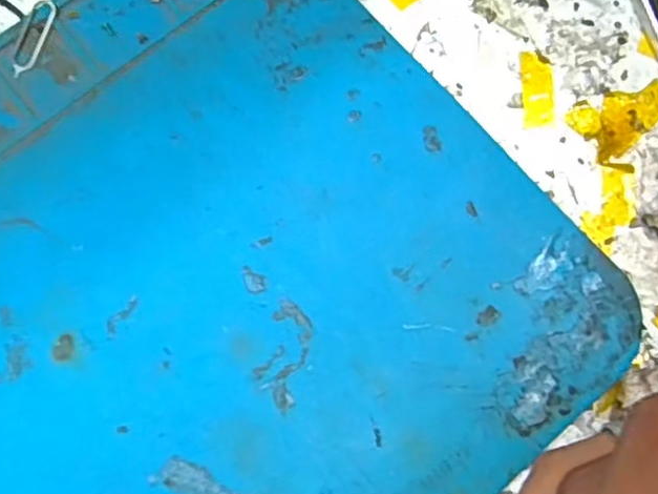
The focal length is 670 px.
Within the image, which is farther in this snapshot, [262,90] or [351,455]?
[262,90]

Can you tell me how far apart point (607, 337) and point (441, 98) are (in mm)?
85

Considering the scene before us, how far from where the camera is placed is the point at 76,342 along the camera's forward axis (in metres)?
0.200

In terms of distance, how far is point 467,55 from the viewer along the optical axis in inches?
7.98

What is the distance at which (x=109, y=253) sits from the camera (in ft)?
0.674

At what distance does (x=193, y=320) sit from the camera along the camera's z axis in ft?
0.649

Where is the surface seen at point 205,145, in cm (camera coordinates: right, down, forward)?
(-3.7, -3.1, 20.7)

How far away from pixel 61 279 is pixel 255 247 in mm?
56

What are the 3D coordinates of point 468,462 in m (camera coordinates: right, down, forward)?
(0.037, 0.057, 0.180)

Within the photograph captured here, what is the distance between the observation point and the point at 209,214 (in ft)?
0.667

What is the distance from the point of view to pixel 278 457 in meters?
0.187

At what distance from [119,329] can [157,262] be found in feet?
0.069

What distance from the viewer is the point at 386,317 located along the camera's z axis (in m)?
0.190

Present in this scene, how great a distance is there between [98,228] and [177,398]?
0.183ft

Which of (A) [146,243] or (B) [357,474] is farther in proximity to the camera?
(A) [146,243]

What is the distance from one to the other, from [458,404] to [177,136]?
0.375ft

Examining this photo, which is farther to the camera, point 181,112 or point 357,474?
point 181,112

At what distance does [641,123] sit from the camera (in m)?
0.192

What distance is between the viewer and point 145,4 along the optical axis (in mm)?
216

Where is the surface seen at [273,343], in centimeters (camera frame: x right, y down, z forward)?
(-1.5, 2.6, 19.3)

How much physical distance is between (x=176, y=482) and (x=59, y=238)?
7.8cm
